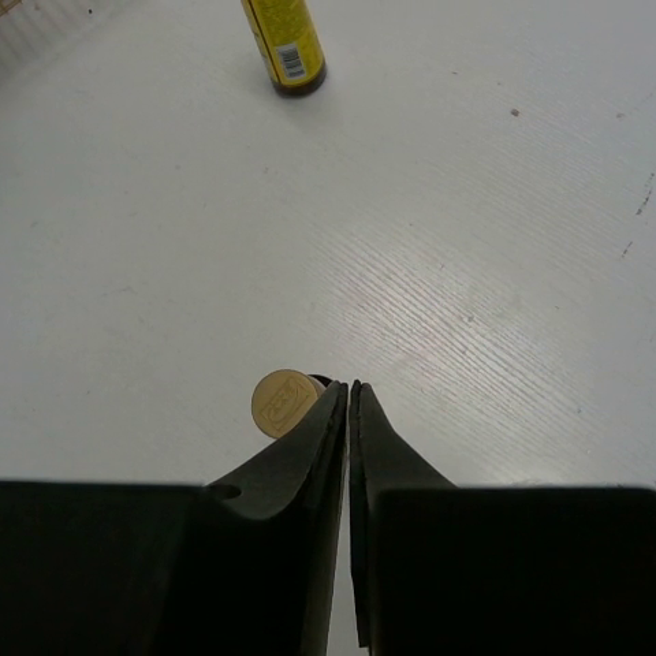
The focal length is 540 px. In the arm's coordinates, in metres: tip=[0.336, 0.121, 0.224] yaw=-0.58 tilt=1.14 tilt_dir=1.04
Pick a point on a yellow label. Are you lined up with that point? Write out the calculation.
Yellow label: pixel (282, 26)
Spot straight below the gripper: (394, 440)
Offset right in the image ~ -0.068 m
Offset up in the image ~ 0.260 m
Image right, in the arm's axes = (cos(yaw), sin(yaw)) = (cos(-0.58), sin(-0.58)) = (0.836, -0.548)
Image up, in the arm's axes = (-sin(yaw), cos(yaw)) = (0.548, 0.836)
Move = offset right * image right + offset up * image up = -0.068 * (0.836, -0.548) + 0.260 * (0.548, 0.836) = (0.086, 0.255) m
Goal = tip + move = (0.336, 0.121) + (0.086, 0.255) = (0.422, 0.376) m
Distance to move = sqrt(0.086**2 + 0.255**2) = 0.269 m
Lined up (within 0.02 m)? 0.269 >= 0.02, so no
